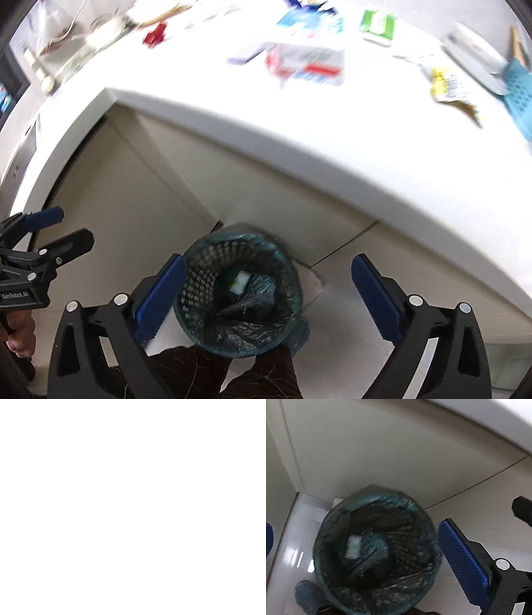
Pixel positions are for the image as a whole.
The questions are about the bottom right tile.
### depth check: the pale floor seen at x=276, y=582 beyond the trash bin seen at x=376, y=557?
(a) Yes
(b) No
a

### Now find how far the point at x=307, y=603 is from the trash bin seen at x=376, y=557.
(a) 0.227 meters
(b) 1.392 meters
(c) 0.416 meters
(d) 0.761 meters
c

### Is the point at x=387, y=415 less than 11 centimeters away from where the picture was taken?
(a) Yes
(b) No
b

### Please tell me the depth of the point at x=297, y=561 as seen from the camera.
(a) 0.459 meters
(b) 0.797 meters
b

